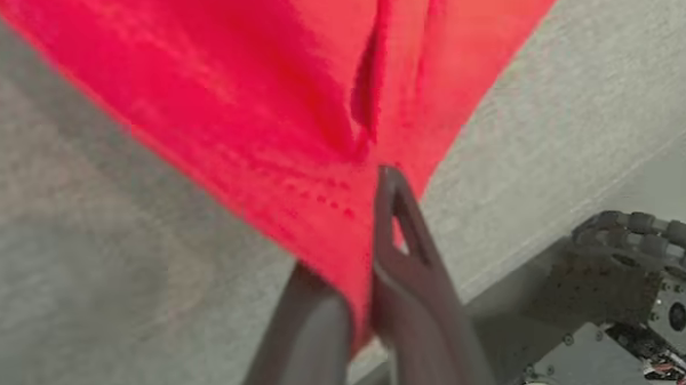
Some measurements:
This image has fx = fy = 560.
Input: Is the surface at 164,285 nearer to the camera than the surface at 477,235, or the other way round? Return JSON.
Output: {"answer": "surface at 164,285"}
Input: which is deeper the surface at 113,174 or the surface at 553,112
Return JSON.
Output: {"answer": "surface at 553,112"}
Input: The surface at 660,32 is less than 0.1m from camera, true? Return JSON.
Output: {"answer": false}
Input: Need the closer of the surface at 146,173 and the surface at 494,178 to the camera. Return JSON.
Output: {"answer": "surface at 146,173"}
